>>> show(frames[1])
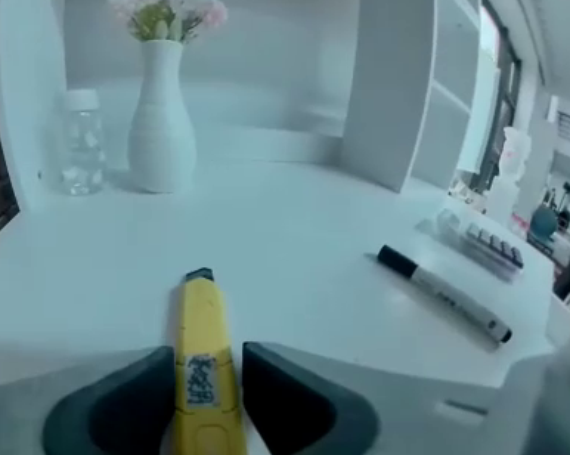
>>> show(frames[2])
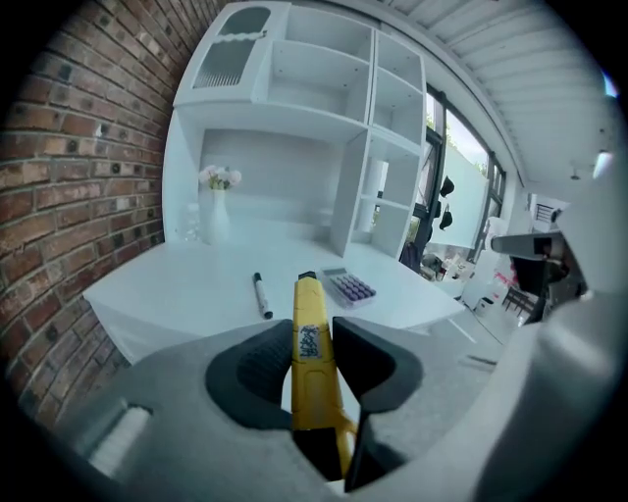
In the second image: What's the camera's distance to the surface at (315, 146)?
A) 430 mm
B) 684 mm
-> B
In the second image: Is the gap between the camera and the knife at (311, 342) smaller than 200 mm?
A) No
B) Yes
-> B
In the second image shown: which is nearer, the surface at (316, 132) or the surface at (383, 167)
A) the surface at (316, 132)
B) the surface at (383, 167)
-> A
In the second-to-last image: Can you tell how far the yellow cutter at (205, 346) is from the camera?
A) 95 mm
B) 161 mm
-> A
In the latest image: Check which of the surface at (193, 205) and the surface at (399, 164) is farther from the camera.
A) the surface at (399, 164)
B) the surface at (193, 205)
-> A
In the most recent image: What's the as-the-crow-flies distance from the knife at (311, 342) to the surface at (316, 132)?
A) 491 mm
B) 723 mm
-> B
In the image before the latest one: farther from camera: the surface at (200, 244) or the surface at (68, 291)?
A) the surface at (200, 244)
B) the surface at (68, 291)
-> A
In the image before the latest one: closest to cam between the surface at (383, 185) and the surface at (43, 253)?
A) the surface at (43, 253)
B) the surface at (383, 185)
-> A
